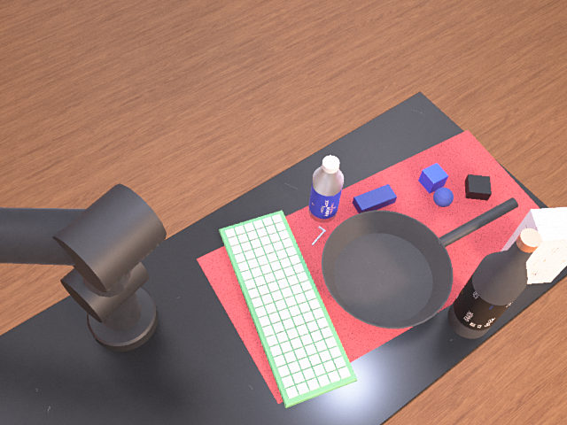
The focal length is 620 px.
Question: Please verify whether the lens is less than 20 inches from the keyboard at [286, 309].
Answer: No

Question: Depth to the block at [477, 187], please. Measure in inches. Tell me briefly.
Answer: Looking through the camera, the block at [477, 187] is about 49.2 inches away.

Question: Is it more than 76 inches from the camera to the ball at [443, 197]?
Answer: No

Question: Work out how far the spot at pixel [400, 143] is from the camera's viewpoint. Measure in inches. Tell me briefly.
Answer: The camera is separated from the spot at pixel [400, 143] by 52.5 inches.

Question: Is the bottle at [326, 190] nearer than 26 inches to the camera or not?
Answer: No

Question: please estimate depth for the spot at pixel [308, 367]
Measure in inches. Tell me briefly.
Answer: The spot at pixel [308, 367] lies at roughly 41.4 inches from the camera.

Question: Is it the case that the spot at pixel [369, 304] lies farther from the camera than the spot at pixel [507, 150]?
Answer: No

